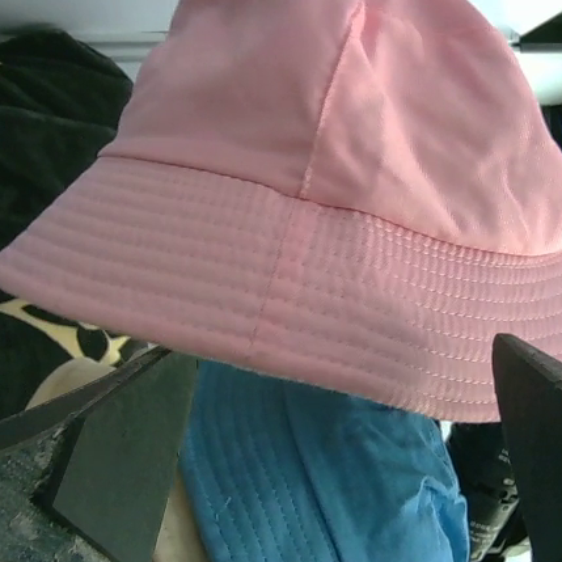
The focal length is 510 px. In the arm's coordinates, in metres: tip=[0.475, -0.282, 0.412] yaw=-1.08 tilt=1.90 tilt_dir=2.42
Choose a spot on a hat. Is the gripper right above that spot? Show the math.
Hat: pixel (321, 490)
Going straight down, the gripper lands at: (340, 342)
Offset right in the picture ≈ -0.022 m
Offset up in the picture ≈ 0.096 m (measured parallel to the ground, though from here the point appears below the landing spot)
Picture right, in the arm's axes = (cos(yaw), sin(yaw)) = (cos(-1.08), sin(-1.08)) = (0.471, -0.882)
Picture up, in the arm's axes = (-sin(yaw), cos(yaw)) = (0.882, 0.471)
Move = offset right * picture right + offset up * picture up = -0.022 * (0.471, -0.882) + 0.096 * (0.882, 0.471) = (0.074, 0.065) m
Goal = tip + move = (0.475, -0.282) + (0.074, 0.065) = (0.549, -0.217) m
Distance to move = sqrt(0.074^2 + 0.065^2) = 0.098 m
Lined up (within 0.02 m)? 0.098 >= 0.02, so no
